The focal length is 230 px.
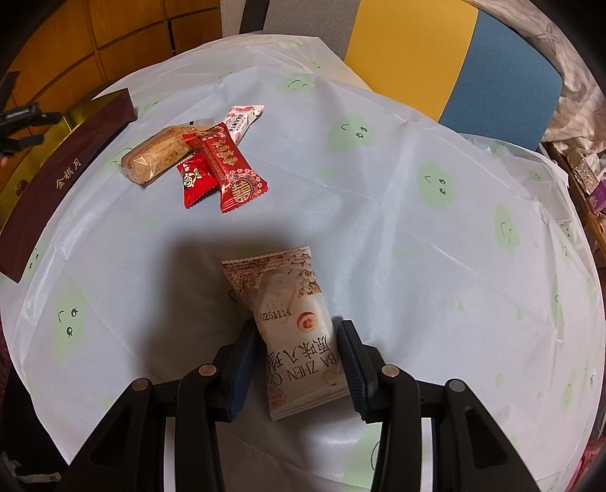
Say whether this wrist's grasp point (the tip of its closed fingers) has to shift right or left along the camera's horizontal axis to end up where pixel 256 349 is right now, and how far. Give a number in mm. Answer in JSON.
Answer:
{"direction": "left", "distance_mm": 21}

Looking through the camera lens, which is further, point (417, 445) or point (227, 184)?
point (227, 184)

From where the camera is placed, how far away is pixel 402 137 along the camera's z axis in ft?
0.65

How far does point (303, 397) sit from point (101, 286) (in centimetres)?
14.7

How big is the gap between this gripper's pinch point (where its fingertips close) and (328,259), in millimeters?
44

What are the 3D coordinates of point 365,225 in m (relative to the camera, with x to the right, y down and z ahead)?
(0.046, -0.026, 0.150)

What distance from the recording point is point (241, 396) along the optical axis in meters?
0.08

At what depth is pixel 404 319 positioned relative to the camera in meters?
0.13

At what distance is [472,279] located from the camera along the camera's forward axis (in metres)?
0.14

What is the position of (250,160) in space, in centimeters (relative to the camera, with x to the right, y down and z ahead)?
(-3.7, -8.2, 16.8)

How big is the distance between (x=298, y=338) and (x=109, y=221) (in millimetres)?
169

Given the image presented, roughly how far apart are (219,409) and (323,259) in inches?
3.90

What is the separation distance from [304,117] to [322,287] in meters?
0.17

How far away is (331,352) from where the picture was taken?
0.11 meters

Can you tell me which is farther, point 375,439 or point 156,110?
point 156,110

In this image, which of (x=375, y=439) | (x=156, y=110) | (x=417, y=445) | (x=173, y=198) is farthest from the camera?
(x=156, y=110)

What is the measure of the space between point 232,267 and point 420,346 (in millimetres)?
118

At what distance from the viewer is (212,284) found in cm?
12.6

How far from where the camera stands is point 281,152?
17.4 cm

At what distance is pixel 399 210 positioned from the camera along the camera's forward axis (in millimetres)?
159

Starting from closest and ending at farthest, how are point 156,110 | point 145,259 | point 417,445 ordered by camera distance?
point 417,445 → point 145,259 → point 156,110

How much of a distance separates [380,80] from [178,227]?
81.7 centimetres

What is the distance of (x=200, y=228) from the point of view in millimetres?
141

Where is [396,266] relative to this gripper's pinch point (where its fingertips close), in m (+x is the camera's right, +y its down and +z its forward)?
(0.063, -0.035, 0.012)

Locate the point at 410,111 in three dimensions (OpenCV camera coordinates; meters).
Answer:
(0.153, -0.207, 0.236)

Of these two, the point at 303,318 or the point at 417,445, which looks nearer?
the point at 417,445

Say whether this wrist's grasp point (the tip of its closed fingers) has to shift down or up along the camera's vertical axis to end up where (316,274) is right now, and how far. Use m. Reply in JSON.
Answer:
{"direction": "up", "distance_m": 0.031}
